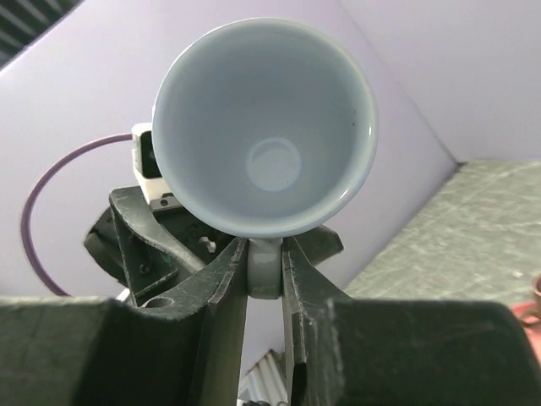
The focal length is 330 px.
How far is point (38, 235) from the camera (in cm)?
71.0
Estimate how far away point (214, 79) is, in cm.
14.2
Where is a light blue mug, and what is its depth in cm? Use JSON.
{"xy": [265, 117], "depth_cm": 16.6}
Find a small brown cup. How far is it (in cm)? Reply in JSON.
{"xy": [528, 315], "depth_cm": 49.1}
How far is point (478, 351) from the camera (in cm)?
3.1
